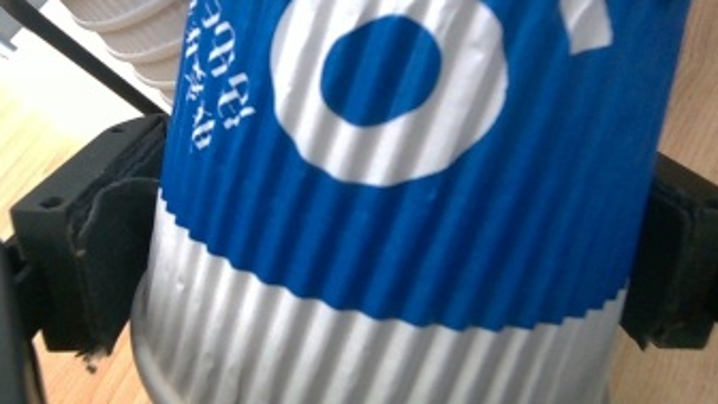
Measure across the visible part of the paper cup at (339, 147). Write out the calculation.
Actual span ≈ 5.7 cm
Opposite edges: (167, 147), (654, 147)
Span in pixels = 654 - 167 = 487 px
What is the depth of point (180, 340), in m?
0.060
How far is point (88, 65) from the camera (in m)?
0.166
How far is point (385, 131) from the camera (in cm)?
4.4
